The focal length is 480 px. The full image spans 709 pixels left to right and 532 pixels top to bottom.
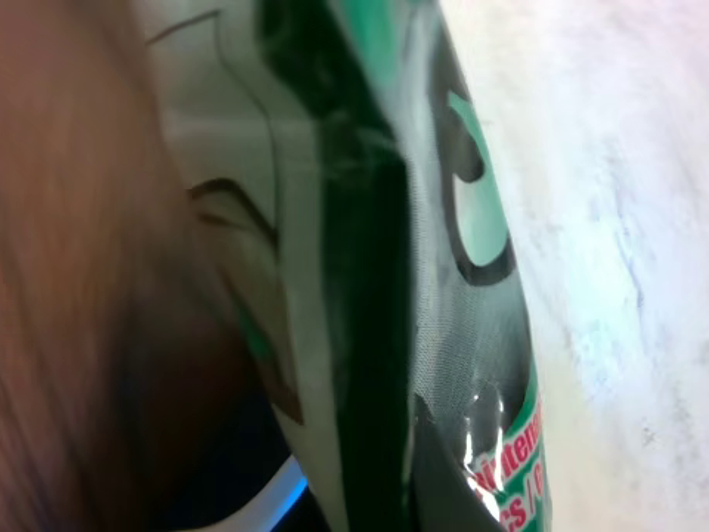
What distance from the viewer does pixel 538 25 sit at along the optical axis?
0.573ft

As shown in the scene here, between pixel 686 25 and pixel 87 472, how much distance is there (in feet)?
0.789

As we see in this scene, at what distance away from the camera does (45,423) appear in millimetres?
144

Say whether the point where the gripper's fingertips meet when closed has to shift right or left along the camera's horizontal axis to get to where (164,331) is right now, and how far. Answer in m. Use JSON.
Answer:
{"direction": "left", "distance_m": 0.074}

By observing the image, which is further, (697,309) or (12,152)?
(697,309)

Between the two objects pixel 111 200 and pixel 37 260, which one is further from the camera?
pixel 111 200

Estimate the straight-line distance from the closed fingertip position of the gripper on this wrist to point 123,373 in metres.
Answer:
0.109

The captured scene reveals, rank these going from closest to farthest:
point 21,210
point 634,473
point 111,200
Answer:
point 21,210, point 111,200, point 634,473

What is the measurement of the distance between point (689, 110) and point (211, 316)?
0.635ft

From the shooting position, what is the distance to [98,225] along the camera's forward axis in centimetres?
16.9

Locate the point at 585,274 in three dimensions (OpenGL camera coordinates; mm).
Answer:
(98, -3, -198)

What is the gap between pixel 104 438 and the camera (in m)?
0.156

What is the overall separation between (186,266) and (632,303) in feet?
0.598

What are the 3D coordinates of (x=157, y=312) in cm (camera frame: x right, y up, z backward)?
(-7.2, -1.7, -18.0)

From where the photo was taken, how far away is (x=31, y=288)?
14.9 centimetres

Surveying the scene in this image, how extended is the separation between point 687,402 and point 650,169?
0.337ft

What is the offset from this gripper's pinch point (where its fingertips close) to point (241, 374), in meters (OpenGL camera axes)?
(-0.051, -0.011, -0.107)

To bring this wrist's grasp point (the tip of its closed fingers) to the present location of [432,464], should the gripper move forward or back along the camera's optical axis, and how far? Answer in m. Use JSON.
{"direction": "back", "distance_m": 0.029}

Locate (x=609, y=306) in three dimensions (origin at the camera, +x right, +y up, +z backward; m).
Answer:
(0.109, -0.017, -0.199)

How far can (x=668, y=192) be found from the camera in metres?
0.173

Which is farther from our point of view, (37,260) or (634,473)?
(634,473)

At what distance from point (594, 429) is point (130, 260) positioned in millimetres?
216

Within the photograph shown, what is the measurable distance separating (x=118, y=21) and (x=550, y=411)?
24.8 cm

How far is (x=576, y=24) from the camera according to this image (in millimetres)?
168

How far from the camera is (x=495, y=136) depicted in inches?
7.72

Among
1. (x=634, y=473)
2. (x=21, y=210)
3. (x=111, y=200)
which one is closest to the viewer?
(x=21, y=210)

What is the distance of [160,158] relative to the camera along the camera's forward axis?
0.611 ft
